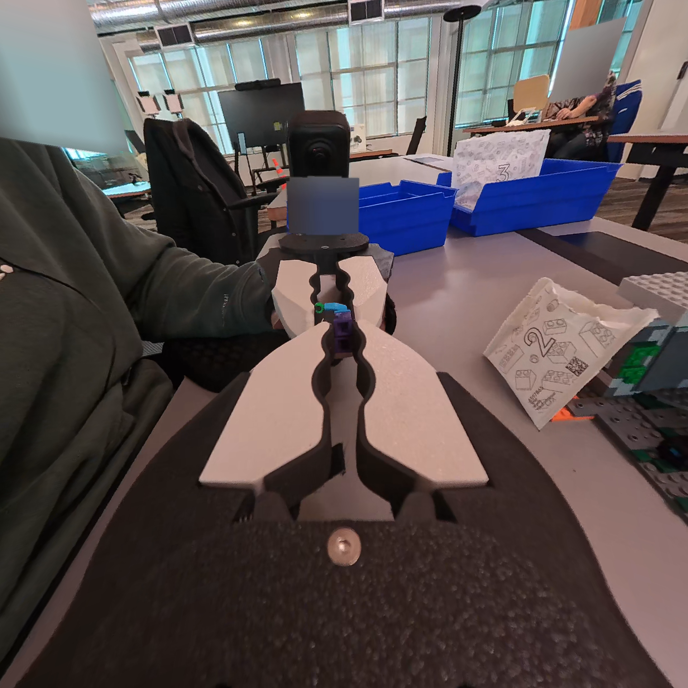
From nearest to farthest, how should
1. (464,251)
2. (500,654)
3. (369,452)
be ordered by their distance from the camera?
(500,654)
(369,452)
(464,251)

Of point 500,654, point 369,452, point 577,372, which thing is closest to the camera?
point 500,654

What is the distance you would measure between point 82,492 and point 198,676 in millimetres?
244

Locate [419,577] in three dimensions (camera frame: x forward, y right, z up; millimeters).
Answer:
(46, 12, -37)

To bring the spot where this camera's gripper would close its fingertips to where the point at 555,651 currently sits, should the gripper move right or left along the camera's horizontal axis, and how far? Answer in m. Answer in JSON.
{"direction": "right", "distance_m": 0.029}

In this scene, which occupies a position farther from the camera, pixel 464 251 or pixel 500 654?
pixel 464 251

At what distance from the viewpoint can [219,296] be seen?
32.8 centimetres

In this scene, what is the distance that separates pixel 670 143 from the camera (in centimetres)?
151.6

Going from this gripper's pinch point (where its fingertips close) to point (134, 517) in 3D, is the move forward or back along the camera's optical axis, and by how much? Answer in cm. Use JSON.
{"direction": "back", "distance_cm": 8.7}

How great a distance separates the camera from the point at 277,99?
14.812ft

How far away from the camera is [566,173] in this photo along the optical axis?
0.548m

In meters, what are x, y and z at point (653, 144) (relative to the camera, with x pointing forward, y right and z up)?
(1.567, 1.681, 1.080)

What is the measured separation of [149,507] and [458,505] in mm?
63

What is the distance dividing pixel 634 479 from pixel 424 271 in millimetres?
373

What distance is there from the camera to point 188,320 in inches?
13.46

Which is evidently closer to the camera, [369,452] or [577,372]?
[369,452]

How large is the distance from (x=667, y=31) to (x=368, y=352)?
6116 mm

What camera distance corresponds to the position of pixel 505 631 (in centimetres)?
4.1

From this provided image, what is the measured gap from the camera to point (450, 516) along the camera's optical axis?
0.059m

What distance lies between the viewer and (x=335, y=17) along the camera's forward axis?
4696 mm

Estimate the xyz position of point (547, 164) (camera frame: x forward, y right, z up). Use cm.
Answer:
(71.3, 50.3, 44.3)

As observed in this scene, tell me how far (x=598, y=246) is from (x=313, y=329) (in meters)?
0.622

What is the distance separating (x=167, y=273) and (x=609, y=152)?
4310mm

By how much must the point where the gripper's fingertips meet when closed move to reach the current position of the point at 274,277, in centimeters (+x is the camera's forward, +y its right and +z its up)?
(4.4, -4.5, 3.5)

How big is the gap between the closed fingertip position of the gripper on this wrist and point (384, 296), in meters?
0.041

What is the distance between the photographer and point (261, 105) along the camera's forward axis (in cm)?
452.8

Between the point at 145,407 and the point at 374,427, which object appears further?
the point at 145,407
